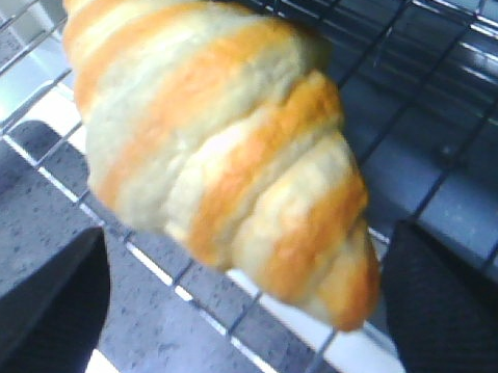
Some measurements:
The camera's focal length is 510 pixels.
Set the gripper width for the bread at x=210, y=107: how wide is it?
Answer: 3in
